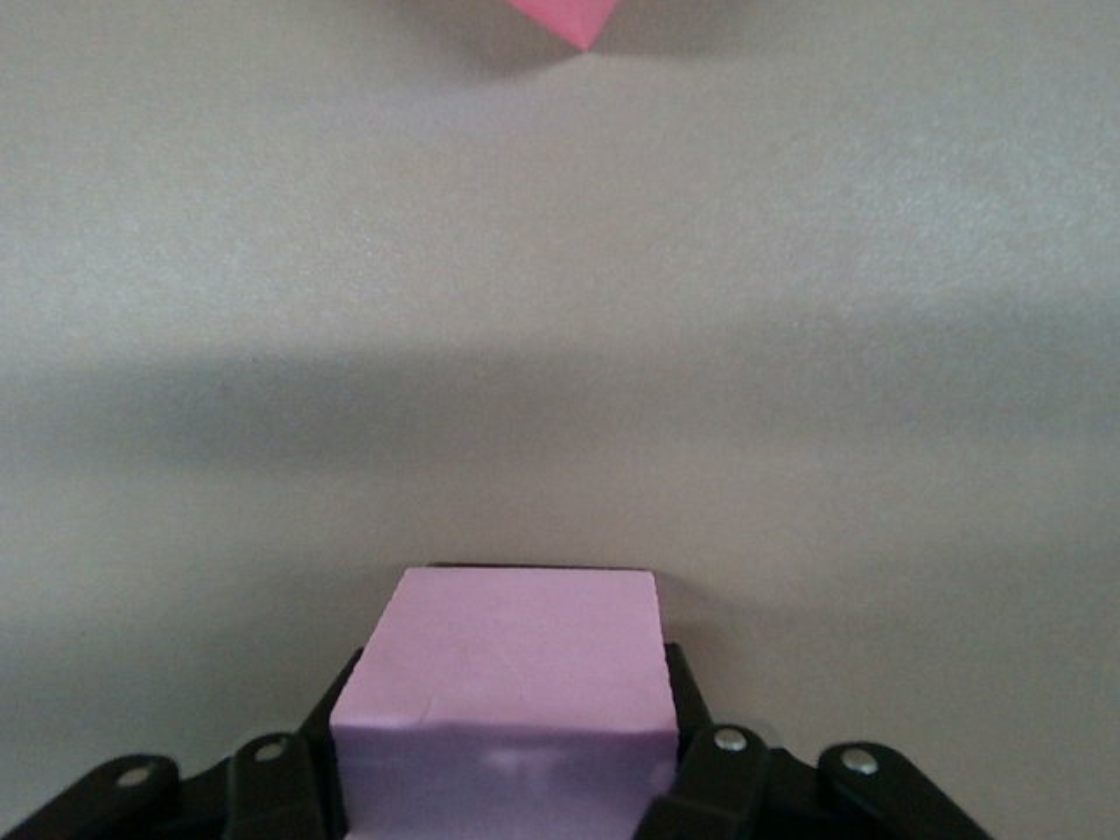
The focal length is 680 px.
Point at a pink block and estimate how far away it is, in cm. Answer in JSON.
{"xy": [503, 713], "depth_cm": 11.1}
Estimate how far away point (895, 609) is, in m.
0.165
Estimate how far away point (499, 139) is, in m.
0.156
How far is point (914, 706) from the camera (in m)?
0.168
